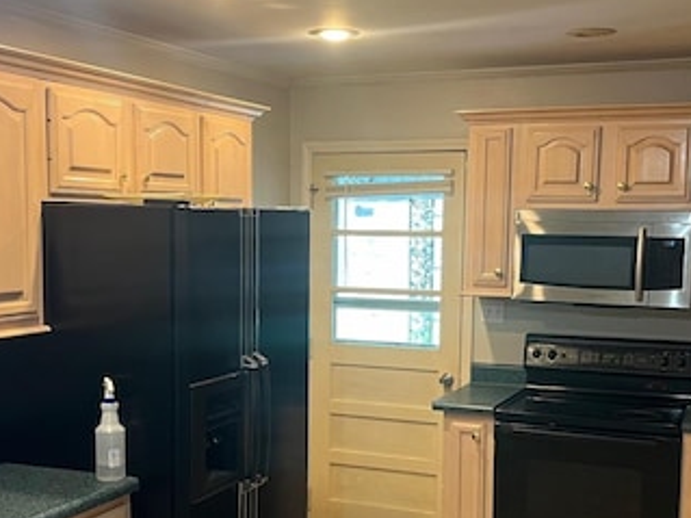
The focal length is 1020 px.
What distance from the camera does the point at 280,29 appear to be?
3.98 metres

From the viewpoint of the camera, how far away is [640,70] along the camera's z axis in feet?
15.3

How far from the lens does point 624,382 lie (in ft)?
15.1

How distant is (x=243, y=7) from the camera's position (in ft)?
11.7

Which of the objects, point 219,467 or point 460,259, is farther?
point 460,259

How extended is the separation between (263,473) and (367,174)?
226 cm

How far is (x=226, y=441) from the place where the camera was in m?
3.24

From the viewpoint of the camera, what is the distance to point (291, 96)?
5448 millimetres

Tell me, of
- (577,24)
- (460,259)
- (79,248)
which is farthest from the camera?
(460,259)

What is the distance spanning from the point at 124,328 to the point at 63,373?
269mm

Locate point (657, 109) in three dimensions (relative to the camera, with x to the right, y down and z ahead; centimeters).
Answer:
(130, -62, 430)

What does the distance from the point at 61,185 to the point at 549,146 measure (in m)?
2.24

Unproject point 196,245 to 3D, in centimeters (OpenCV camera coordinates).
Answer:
(-44, -4, 301)

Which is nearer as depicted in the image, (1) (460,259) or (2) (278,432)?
(2) (278,432)

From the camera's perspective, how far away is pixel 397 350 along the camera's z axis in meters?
5.29

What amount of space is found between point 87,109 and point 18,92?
301mm

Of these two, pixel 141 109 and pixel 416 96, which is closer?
pixel 141 109

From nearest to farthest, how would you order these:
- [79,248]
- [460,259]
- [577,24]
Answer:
[79,248] → [577,24] → [460,259]

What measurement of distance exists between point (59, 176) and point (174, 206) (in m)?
0.41

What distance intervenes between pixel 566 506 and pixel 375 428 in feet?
4.64

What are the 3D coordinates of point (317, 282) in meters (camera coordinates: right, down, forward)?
(-0.15, 0.13, 5.46)

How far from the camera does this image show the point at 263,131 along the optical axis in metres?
5.19

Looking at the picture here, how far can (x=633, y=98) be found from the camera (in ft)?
15.4
